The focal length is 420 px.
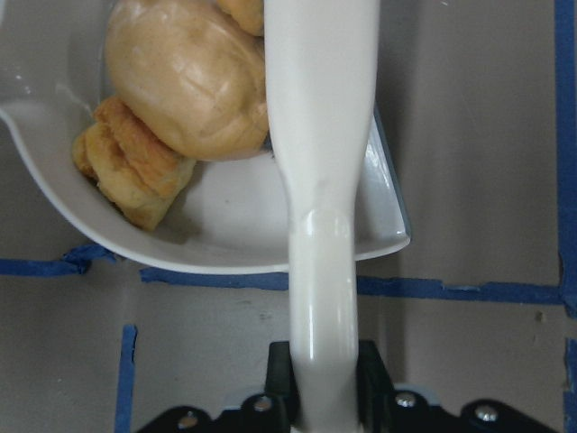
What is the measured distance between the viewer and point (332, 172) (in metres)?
0.145

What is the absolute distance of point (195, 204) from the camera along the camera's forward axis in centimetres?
24.4

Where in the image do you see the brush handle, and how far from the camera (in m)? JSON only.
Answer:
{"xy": [320, 180], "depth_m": 0.145}

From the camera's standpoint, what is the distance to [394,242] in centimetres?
22.1

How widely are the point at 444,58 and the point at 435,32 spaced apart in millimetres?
15

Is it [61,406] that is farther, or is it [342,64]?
[61,406]

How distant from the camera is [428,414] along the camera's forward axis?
0.353 feet

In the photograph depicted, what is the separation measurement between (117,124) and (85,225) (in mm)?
56

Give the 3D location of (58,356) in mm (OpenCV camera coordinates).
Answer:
(-139, 84, 249)

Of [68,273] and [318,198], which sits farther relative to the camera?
[68,273]

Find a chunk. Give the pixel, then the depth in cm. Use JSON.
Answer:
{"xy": [131, 167], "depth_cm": 21.0}

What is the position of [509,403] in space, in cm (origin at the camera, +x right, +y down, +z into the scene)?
(10.9, 9.3, 20.7)

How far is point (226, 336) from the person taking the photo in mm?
234

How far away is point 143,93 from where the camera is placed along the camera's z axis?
7.75 inches

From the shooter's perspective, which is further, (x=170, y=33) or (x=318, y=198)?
(x=170, y=33)

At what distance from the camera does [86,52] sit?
254 mm

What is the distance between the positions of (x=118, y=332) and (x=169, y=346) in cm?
3.3

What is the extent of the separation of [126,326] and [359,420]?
0.157 metres

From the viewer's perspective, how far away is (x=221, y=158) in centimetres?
21.0
